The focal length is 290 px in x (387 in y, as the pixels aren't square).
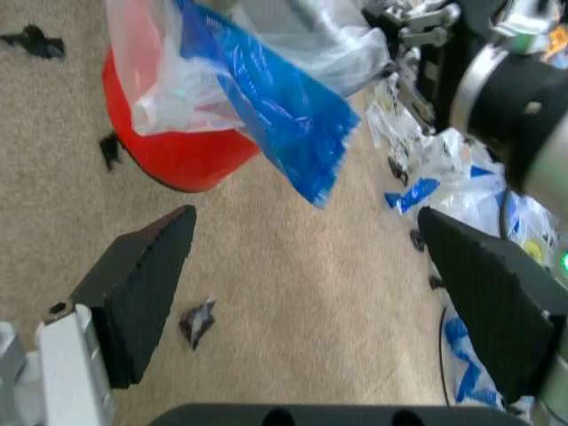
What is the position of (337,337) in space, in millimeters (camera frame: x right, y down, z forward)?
(113, 189, 596)

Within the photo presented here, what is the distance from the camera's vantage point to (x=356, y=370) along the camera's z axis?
60.4cm

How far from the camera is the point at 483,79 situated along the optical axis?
0.638 ft

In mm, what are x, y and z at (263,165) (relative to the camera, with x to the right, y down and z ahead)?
(-42, -80, 614)

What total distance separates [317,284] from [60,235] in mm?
438

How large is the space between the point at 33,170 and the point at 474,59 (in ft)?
1.584

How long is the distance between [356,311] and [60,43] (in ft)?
2.133

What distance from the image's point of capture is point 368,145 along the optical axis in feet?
2.989

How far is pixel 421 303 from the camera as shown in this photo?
820 millimetres

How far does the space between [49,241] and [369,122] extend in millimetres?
870

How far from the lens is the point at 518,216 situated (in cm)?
78.7

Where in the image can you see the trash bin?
(182,152)

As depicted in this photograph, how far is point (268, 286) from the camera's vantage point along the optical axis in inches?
20.81

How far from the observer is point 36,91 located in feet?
1.283

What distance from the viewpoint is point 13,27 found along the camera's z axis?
1.302 ft

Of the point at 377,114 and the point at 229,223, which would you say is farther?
the point at 377,114

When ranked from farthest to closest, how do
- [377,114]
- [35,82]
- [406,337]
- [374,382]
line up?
1. [377,114]
2. [406,337]
3. [374,382]
4. [35,82]

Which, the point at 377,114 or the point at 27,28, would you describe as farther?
the point at 377,114
